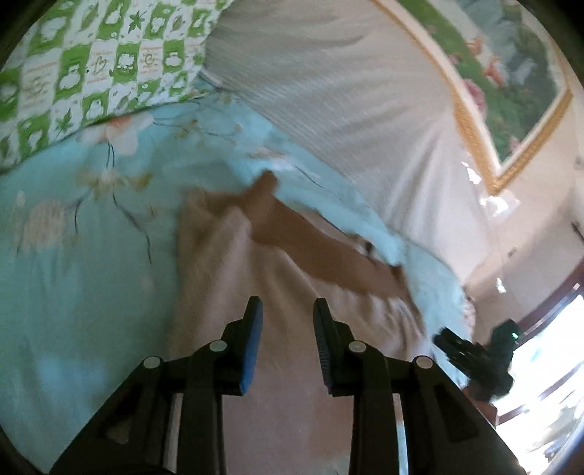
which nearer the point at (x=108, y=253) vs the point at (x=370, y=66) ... point at (x=108, y=253)
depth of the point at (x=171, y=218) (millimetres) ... 188
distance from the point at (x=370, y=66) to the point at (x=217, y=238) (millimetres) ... 438
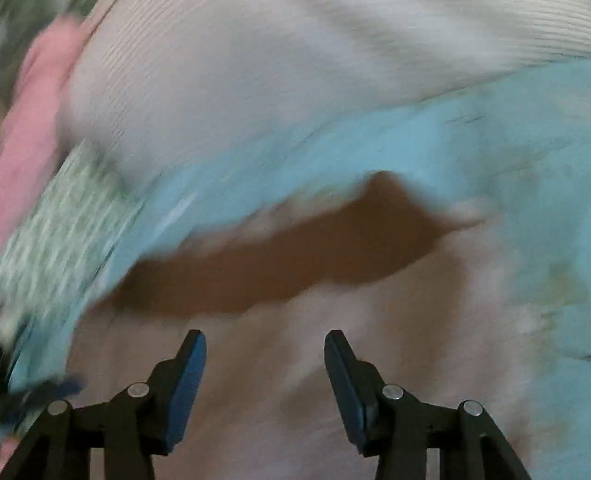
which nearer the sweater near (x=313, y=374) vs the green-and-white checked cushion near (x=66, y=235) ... sweater
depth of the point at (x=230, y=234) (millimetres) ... 286
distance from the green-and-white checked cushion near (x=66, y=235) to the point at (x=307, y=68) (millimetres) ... 488
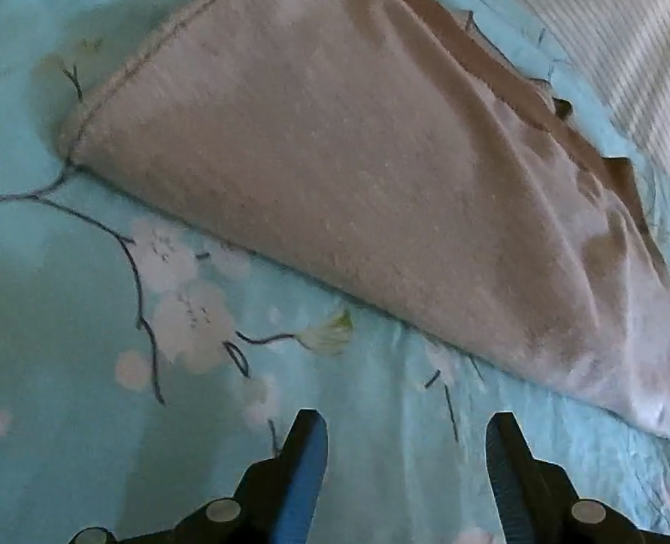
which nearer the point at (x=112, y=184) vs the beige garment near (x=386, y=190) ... point at (x=112, y=184)
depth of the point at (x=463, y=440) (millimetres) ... 177
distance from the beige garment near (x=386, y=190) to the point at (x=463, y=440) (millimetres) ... 111
